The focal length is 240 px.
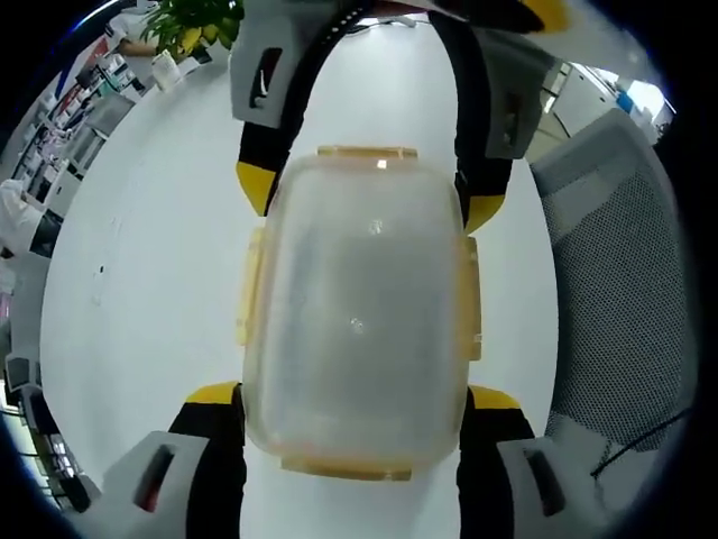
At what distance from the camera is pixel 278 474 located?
14.1cm

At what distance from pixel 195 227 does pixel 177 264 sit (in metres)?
0.04

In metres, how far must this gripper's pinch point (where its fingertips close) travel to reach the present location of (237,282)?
0.13

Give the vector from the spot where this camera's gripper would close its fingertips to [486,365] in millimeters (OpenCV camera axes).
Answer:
(108, 20, 37)

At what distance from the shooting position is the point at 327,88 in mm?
266

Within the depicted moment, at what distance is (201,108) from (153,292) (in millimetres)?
355

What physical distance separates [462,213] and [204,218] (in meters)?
0.24

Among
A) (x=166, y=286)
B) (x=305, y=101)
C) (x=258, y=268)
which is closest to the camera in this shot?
(x=305, y=101)

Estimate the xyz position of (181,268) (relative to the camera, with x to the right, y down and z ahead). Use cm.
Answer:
(-17.8, -0.9, 19.6)

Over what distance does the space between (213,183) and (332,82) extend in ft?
0.77

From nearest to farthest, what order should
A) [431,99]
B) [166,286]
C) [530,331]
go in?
[530,331], [166,286], [431,99]

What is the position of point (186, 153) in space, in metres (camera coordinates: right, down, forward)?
(-0.248, -0.184, 0.249)

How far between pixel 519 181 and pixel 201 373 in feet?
1.26

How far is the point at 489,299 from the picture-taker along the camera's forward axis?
0.18 meters

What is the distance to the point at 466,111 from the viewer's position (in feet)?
0.23

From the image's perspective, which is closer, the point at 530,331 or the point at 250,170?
the point at 250,170

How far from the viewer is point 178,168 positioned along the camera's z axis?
24.0 cm

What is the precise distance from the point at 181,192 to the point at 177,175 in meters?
0.04

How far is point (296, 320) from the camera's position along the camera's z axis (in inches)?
3.84

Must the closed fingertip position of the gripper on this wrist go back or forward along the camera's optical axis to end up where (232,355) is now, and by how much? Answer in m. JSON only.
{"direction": "forward", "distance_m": 0.048}

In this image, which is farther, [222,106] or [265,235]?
[222,106]

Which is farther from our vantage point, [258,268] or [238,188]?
[238,188]

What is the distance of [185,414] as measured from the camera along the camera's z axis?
0.06m

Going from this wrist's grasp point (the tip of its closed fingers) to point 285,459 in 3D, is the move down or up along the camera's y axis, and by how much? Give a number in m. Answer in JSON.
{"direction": "down", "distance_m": 0.034}

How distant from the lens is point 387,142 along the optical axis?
0.23 m

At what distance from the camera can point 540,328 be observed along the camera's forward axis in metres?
0.17

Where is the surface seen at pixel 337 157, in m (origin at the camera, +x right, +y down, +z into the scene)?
(-0.010, -0.067, 0.120)
